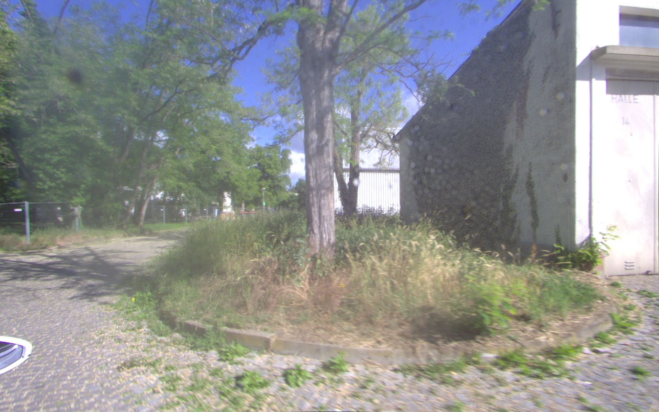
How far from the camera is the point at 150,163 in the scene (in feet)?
78.8

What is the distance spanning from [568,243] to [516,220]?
1.46m

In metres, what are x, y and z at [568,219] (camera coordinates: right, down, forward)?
(4.41, 0.12, 6.24)

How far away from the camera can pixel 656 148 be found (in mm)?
6326

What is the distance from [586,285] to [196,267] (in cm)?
695

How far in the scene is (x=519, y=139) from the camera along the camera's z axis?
24.7 ft

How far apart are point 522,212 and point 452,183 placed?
2986 millimetres

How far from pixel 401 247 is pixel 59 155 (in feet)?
64.1

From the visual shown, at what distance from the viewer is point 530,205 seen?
7.22 m

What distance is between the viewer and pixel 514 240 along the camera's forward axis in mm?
7689

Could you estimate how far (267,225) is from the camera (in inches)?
327

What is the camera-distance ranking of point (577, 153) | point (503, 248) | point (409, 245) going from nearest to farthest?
point (409, 245) < point (577, 153) < point (503, 248)

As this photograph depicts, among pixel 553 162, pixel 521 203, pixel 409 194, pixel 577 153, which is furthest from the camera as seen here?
pixel 409 194

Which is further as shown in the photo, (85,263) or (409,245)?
(85,263)

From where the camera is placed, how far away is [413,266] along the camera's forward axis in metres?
4.66

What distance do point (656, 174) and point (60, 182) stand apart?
23.2 metres

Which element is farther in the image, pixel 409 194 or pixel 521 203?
pixel 409 194

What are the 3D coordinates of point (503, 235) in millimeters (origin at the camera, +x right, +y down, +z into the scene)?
(4163, 522, 8071)

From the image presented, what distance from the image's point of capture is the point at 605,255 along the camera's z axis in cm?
607

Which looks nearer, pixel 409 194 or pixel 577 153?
pixel 577 153

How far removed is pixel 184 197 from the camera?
3334 cm

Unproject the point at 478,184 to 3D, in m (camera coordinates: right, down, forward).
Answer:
(3.95, -0.72, 8.95)

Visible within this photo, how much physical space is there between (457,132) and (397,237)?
608 centimetres
